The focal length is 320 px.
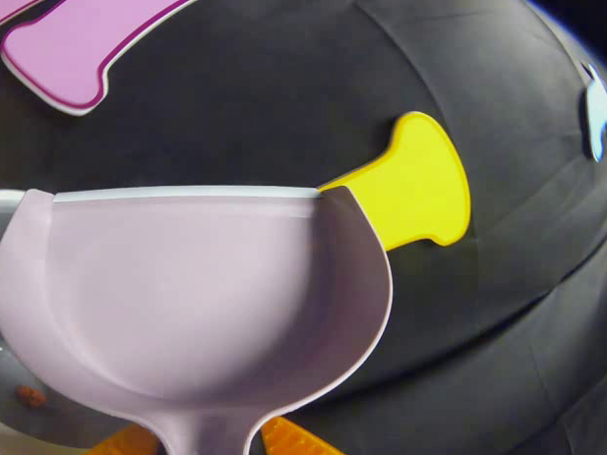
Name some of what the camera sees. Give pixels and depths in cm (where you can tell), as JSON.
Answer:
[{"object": "small brown scrap", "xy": [29, 395]}, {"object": "dustpan", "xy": [190, 298], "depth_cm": 15.5}]

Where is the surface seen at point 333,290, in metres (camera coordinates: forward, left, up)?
(0.179, -0.018, -0.040)

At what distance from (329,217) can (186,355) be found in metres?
0.127

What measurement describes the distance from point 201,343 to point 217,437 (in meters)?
0.063

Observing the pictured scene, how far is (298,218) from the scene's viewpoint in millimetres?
198

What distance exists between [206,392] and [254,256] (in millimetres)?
88

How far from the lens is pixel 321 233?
0.198 m

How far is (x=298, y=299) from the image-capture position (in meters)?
0.171

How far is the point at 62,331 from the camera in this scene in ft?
0.387

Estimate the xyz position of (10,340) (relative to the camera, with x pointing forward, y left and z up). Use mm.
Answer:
(77, 115, -48)

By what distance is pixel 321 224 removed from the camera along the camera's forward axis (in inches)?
7.91

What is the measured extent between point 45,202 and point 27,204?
0.73 inches

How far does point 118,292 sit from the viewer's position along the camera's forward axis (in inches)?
5.66

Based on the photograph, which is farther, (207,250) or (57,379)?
(207,250)

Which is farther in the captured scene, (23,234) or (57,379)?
(23,234)

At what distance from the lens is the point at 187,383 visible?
12.8 cm

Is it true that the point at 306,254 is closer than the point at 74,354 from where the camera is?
No

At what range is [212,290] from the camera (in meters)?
0.160
